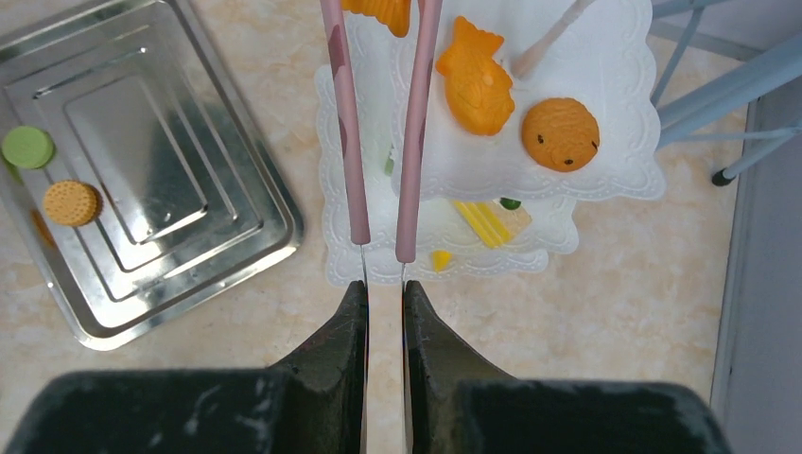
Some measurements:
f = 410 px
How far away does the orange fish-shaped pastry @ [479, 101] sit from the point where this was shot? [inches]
The orange fish-shaped pastry @ [479, 101] sits about 8.0 inches away.
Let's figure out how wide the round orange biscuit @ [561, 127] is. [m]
Close to 0.041 metres.
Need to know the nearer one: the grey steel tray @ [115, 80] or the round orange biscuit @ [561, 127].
Going with the round orange biscuit.
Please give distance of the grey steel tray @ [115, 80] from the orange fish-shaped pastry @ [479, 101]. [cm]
About 44.4 centimetres, straight-line.
